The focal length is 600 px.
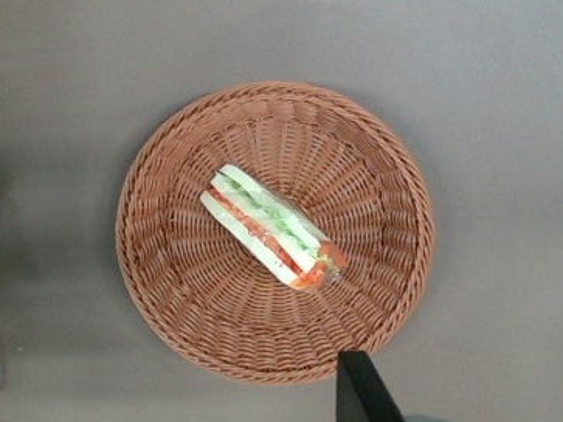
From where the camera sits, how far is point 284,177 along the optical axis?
1.922 ft

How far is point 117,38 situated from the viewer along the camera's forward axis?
1.832 feet

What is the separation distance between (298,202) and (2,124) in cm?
30.6

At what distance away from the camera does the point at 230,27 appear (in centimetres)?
55.8

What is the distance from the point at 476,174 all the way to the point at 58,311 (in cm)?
45.4

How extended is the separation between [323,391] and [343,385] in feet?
1.785

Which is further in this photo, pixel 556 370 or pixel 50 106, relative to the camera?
pixel 556 370

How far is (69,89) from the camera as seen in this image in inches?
22.47

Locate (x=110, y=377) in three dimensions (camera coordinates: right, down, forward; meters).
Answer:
(-0.186, 0.181, 0.659)

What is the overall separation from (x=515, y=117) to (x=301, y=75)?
0.688 ft

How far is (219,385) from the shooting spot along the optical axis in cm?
66.4

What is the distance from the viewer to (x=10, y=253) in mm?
617

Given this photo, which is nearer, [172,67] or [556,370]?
[172,67]

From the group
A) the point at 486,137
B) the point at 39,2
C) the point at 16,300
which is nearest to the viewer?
the point at 39,2

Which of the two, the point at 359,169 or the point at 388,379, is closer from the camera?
the point at 359,169

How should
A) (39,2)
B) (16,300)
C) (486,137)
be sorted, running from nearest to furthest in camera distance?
(39,2) → (486,137) → (16,300)

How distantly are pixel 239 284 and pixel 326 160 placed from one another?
0.153 meters

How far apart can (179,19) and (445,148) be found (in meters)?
0.287

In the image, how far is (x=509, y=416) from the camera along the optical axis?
678 mm

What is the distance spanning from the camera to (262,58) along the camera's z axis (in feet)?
1.860

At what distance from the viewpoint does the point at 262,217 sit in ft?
1.724

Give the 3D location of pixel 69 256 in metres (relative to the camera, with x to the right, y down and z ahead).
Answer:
(-0.222, 0.047, 0.619)

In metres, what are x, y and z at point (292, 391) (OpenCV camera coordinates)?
(0.010, 0.193, 0.667)
